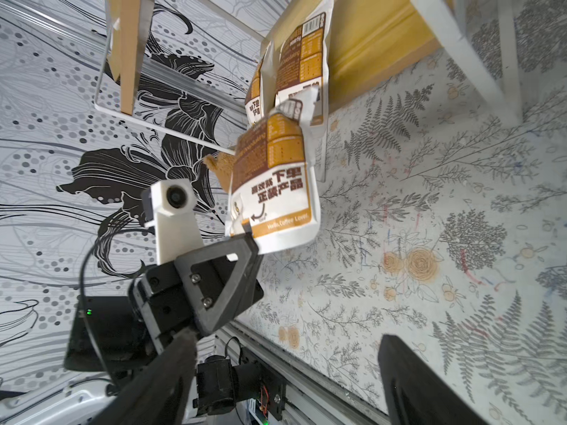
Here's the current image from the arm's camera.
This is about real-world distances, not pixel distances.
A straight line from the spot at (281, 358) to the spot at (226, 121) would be 76 cm long.
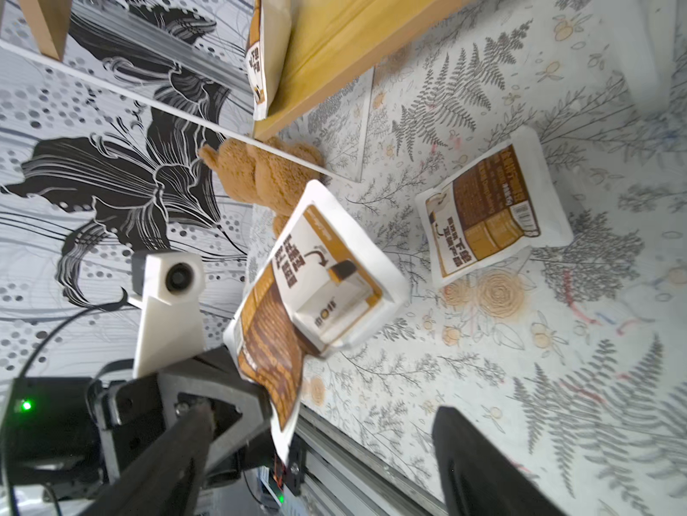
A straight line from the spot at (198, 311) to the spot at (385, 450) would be 25 cm long.
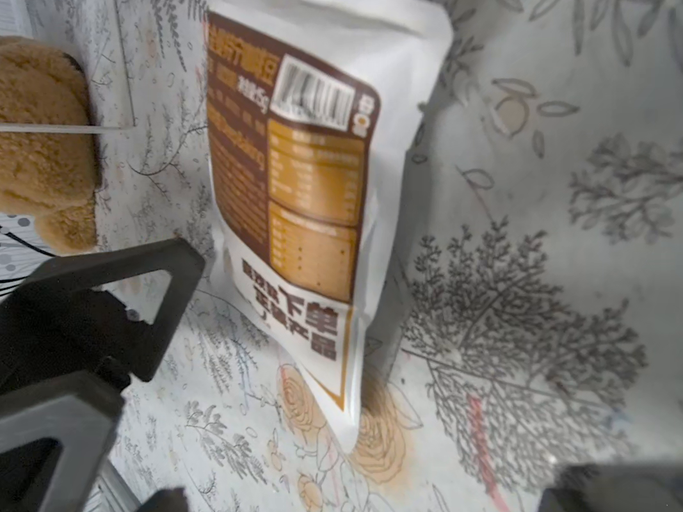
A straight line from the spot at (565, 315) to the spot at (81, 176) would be 37 cm long.
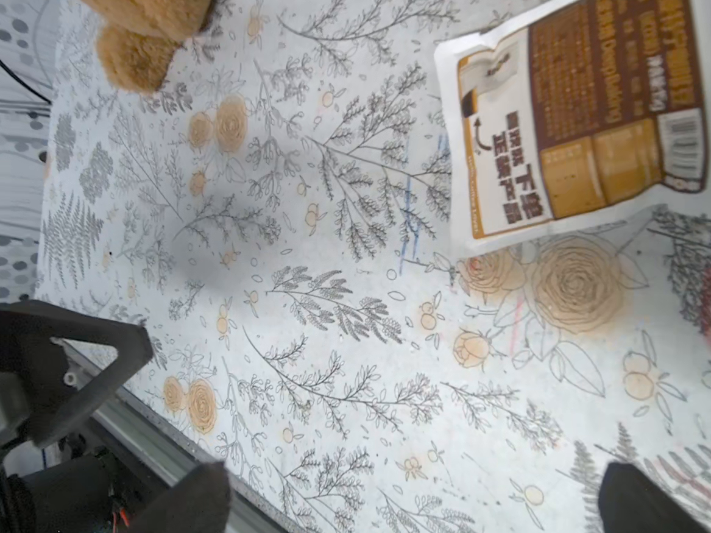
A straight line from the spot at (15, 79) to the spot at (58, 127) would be 11 cm long.
